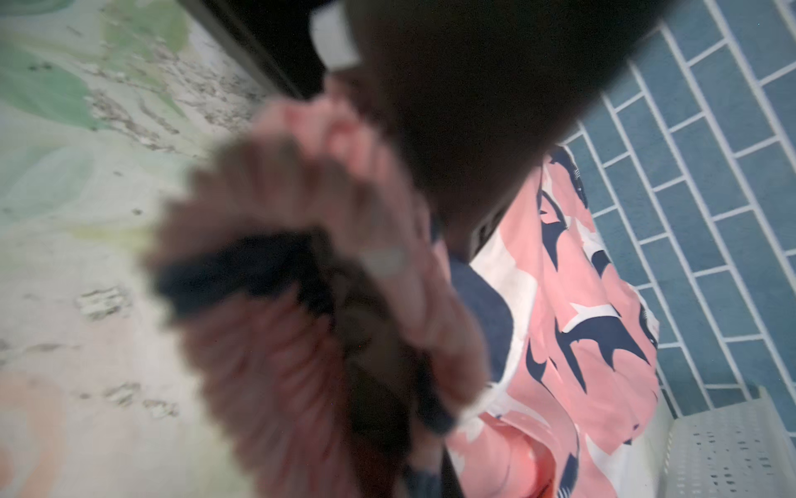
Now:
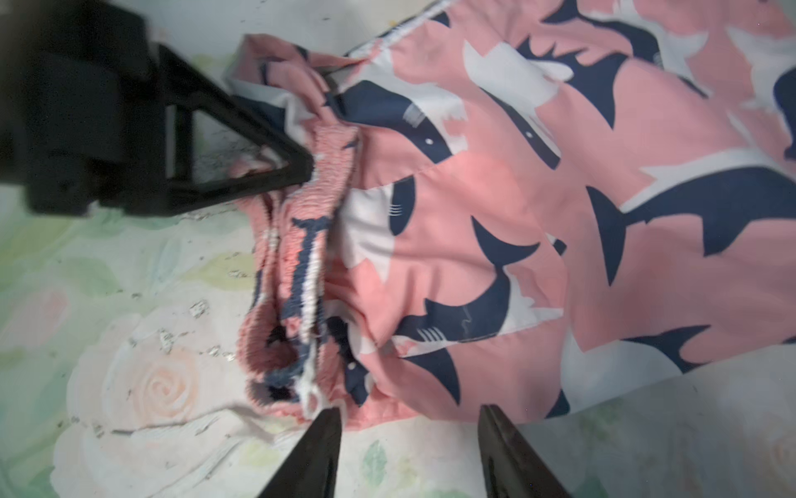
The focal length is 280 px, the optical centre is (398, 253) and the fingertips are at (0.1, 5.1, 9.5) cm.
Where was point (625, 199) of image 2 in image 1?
[565, 323]
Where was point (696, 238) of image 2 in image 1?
[599, 355]
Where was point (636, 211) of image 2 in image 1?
[570, 332]
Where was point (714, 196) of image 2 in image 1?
[600, 334]
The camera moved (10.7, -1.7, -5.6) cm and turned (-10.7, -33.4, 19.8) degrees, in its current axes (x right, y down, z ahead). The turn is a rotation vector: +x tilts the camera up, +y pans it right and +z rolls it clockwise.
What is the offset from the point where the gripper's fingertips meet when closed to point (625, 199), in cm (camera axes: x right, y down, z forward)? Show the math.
Same point in image 1: (565, 323)
Lens distortion: small
With the camera's turn undone = (565, 323) rotated by (10.7, 33.4, -19.8) degrees = (992, 144)
Disparity in x = 992 - 625 = 367 px
Pixels from centre = 992 - 398 = 594 px
Depth = (focal length * move right - pixels from centre * move ahead) / disparity = (280 * 10.7 - 594 * (-5.6)) / 367 = (2996 - (-3326.4)) / 367 = 6322.4 / 367 = 17.2 cm
Right of the camera ~ 14.0 cm
Down from the camera ~ -3.1 cm
Offset = (right, down, depth) - fingertips = (14.0, -3.1, 17.2) - (0.1, 5.1, 9.5) = (13.9, -8.2, 7.7) cm
Between the fingers? no
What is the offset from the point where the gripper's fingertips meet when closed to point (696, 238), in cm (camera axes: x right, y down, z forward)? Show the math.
Same point in image 1: (599, 355)
Lens distortion: small
With the camera's turn undone = (599, 355) rotated by (10.7, 33.4, -19.8) degrees = (1160, 176)
Disparity in x = 1160 - 696 = 464 px
Pixels from centre = 1160 - 398 = 762 px
Depth = (focal length * move right - pixels from centre * move ahead) / disparity = (280 * 10.7 - 762 * (-5.6)) / 464 = (2996 - (-4267.2)) / 464 = 7263.2 / 464 = 15.7 cm
Right of the camera = (x - centre x) * depth / focal length = (696 - 398) * 15.7 / 280 = 16.7 cm
Down from the camera = (y - centre y) * depth / focal length = (238 - 253) * 15.7 / 280 = -0.8 cm
Offset = (right, down, depth) - fingertips = (16.7, -0.8, 15.7) - (0.1, 5.1, 9.5) = (16.6, -5.9, 6.2) cm
Between the fingers? no
